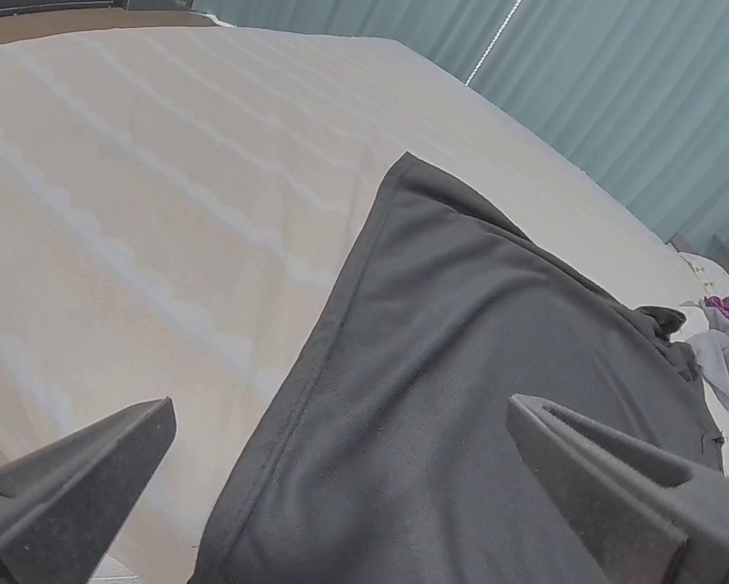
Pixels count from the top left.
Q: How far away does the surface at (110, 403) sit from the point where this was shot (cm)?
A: 13.9 centimetres
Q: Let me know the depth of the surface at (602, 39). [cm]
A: 114.8 centimetres
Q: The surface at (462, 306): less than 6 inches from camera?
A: no
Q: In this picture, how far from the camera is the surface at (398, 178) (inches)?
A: 14.3 inches
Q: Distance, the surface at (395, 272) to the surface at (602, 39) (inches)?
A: 66.3 inches
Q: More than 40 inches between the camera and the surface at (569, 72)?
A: yes
